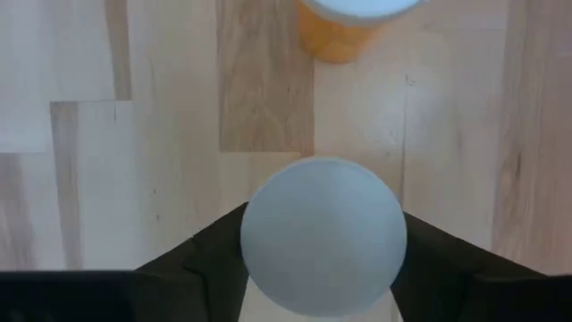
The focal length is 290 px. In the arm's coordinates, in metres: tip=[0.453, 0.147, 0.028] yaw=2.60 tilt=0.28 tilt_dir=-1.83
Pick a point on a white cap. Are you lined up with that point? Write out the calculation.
White cap: at (324, 232)
Going straight down, the gripper lands at: (315, 211)
Error right in the picture ≈ 0.002 m
Error up in the picture ≈ 0.002 m
Picture right, in the arm's axes = (cos(yaw), sin(yaw)) = (cos(2.60), sin(2.60)) = (-0.857, 0.516)
Picture up, in the arm's axes = (-sin(yaw), cos(yaw)) = (-0.516, -0.857)
Move = error right * picture right + error up * picture up = 0.002 * (-0.857, 0.516) + 0.002 * (-0.516, -0.857) = (-0.003, -0.001) m
Goal = tip + move = (0.453, 0.147) + (-0.003, -0.001) = (0.450, 0.146) m
Length of the move = sqrt((-0.003)^2 + (-0.001)^2) = 0.003 m
Lined up (within 0.02 m)? 0.003 < 0.02, so yes
